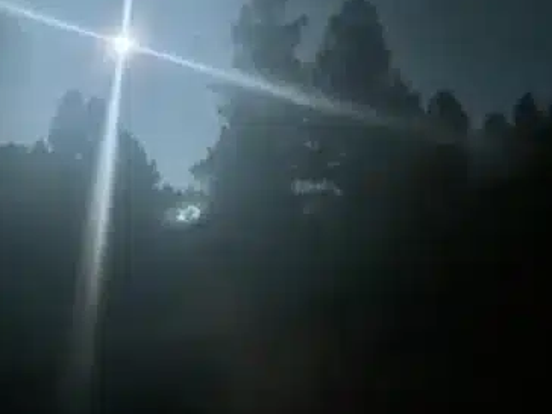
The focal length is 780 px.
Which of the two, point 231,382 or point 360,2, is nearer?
point 231,382

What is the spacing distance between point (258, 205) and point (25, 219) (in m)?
9.00

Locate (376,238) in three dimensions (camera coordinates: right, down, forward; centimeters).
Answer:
(304, 94, 2492)

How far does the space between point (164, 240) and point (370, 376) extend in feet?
35.4

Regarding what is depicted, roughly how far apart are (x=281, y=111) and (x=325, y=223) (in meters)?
7.26

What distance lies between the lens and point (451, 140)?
30179 millimetres

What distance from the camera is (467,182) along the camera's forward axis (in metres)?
27.7

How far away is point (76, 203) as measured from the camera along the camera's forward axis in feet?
87.5

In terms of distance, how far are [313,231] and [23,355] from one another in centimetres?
1126

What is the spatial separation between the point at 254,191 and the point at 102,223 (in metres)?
7.24

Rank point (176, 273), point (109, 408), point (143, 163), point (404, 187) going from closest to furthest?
point (109, 408)
point (176, 273)
point (404, 187)
point (143, 163)

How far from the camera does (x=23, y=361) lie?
17.3m

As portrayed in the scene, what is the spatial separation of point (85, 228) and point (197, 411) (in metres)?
11.8

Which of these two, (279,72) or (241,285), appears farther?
(279,72)

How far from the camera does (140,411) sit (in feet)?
48.9

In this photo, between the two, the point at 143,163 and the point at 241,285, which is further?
the point at 143,163

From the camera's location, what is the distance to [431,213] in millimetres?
25641

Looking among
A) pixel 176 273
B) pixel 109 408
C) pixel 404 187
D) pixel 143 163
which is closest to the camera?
pixel 109 408

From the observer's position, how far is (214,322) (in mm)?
20296

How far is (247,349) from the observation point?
18.7 meters

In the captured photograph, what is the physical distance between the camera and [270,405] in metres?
15.4

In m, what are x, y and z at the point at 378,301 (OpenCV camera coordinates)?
(2.63, 2.43, 21.49)

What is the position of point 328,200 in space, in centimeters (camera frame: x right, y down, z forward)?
(191, -25, 2985)
